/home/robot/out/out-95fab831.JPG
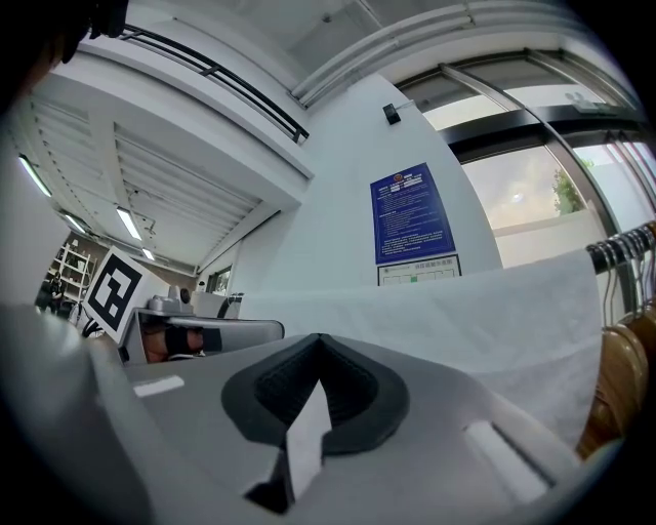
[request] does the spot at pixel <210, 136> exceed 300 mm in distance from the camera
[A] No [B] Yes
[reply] B
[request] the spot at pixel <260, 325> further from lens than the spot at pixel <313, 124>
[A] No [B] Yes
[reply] A
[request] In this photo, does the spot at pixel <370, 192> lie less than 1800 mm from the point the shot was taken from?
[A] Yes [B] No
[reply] A
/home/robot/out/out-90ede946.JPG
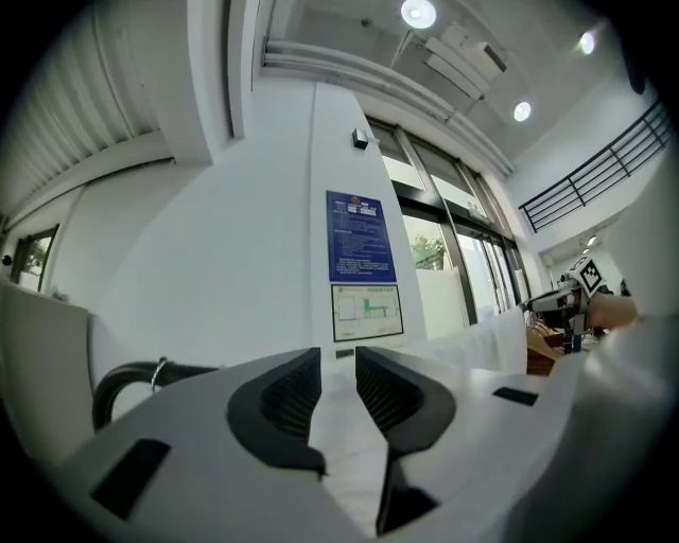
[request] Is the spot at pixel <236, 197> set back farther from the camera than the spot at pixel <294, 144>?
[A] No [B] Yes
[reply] A
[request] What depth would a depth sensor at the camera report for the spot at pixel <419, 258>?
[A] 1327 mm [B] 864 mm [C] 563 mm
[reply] A
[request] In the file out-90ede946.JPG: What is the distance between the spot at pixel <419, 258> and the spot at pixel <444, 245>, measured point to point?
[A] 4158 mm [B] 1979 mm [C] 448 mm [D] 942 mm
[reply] C
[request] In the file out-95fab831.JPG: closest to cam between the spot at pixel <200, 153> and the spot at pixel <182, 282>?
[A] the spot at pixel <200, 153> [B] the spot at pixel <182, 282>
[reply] A
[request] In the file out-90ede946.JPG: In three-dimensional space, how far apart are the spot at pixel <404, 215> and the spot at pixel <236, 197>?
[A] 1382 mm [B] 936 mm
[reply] A
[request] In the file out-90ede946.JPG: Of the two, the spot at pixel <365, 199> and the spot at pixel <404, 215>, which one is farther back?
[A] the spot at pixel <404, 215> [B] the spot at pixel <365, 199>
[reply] A
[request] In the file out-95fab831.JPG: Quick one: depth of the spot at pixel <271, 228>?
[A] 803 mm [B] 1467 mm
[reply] B
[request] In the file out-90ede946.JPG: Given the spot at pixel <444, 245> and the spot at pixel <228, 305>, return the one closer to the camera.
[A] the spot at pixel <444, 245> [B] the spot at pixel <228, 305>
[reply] B
